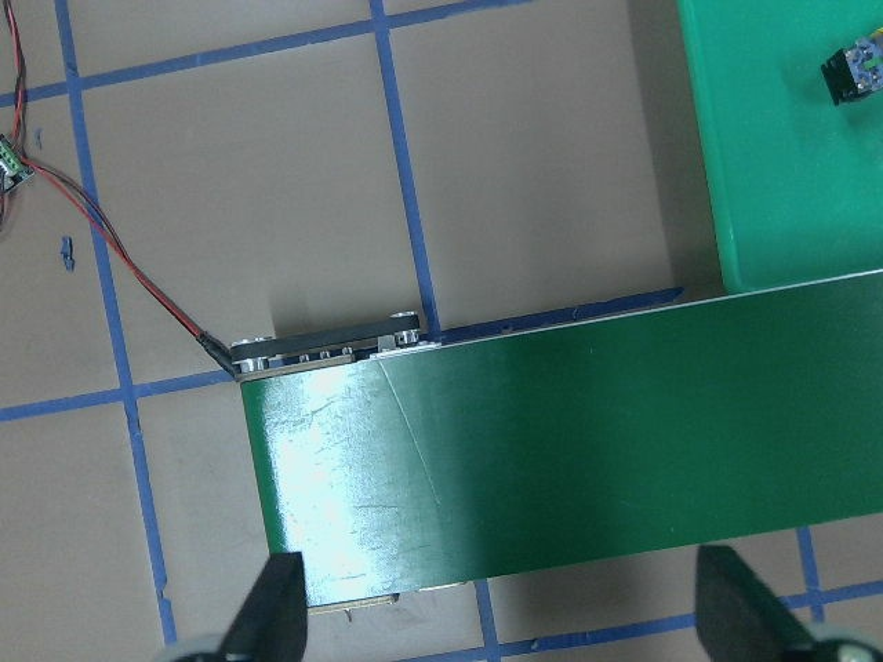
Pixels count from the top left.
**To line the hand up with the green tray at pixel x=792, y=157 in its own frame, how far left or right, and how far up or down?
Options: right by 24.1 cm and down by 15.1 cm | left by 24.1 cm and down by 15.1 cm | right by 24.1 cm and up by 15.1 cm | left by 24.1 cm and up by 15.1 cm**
right by 24.1 cm and up by 15.1 cm

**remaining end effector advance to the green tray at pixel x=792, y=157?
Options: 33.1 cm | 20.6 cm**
33.1 cm

